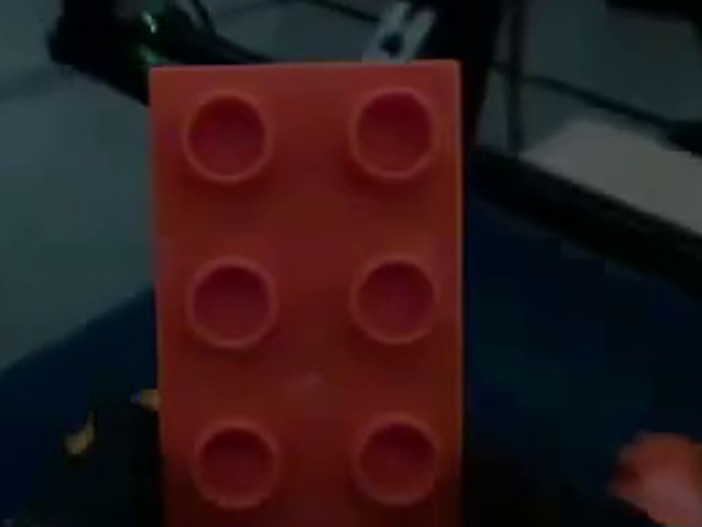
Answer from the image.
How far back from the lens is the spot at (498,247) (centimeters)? It's 35.2 cm away.
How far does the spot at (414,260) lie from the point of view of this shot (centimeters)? It's 8.8 cm away.
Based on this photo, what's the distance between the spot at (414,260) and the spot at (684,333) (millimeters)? Just about 253 mm.
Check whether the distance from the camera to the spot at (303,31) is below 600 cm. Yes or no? yes
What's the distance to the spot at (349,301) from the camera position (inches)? I'd estimate 3.5 in.
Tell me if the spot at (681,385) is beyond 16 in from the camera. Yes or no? no
